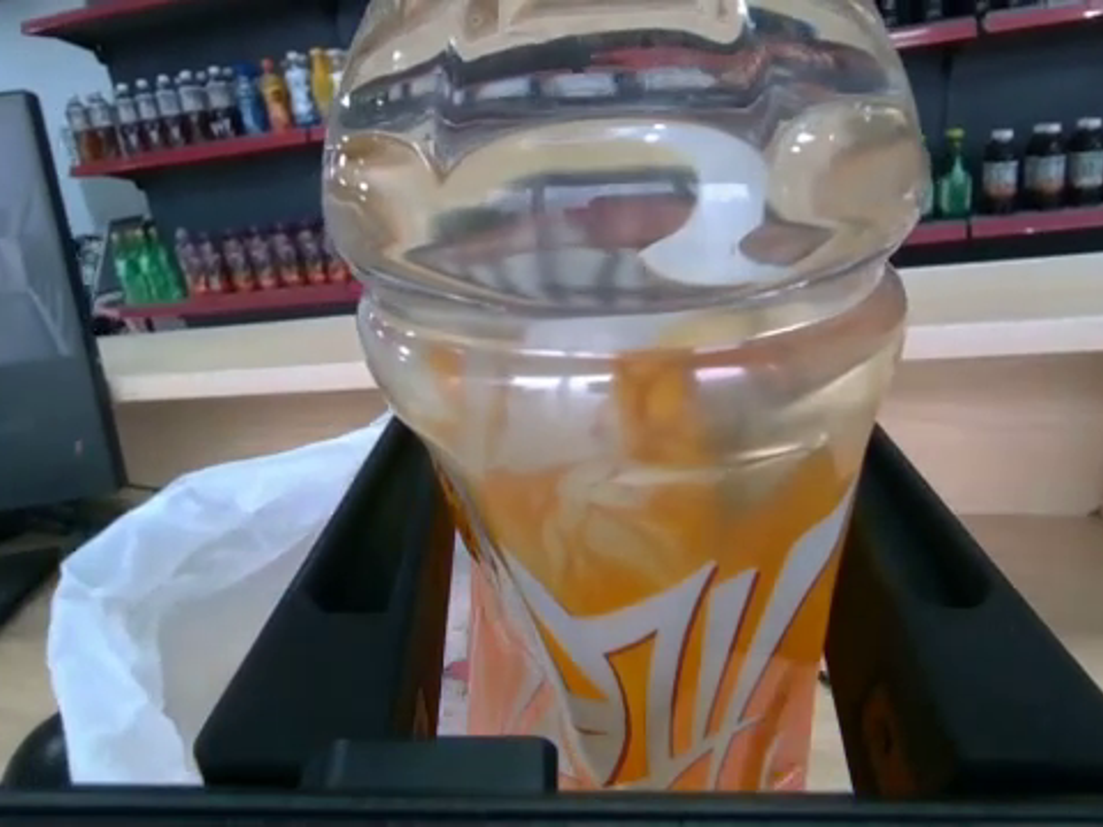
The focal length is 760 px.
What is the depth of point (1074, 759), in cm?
6.4
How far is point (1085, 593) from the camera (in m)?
0.45
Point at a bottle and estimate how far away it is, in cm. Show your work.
Position in the image: (998, 161)
Edge pixels: (999, 214), (1003, 130)
Apparent size = √((1003 − 999)² + (214 − 130)²) = 84 px
Actual size ≈ 18.2 cm
Depth = focal length × actual size / apparent size = 760 × 18.2 / 84 = 164.7 cm
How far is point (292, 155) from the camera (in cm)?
202.4
